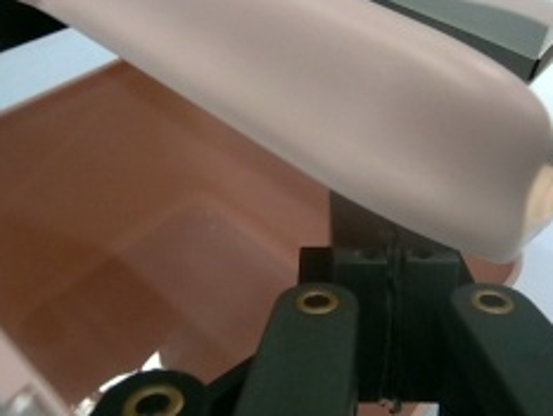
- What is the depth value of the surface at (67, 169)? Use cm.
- about 28.5 cm
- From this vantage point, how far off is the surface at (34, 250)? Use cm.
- about 29.8 cm
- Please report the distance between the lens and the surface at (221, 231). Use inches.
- about 14.0 in
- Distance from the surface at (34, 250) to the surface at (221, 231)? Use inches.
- about 4.4 in
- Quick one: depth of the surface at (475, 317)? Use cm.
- about 6.6 cm
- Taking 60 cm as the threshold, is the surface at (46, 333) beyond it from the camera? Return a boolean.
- false
